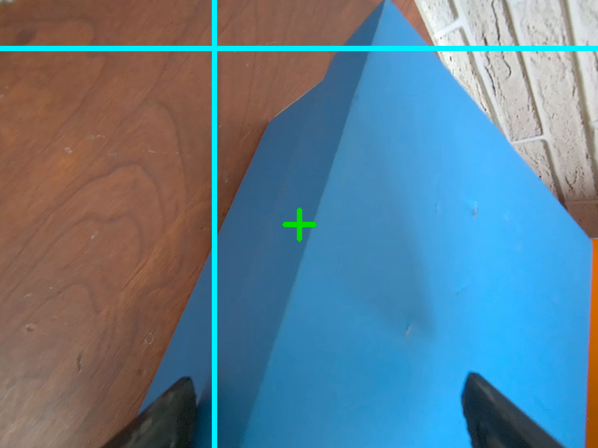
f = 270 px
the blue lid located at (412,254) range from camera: 11.2 centimetres
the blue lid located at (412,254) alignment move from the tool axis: right: 3.3 centimetres and up: 2.8 centimetres
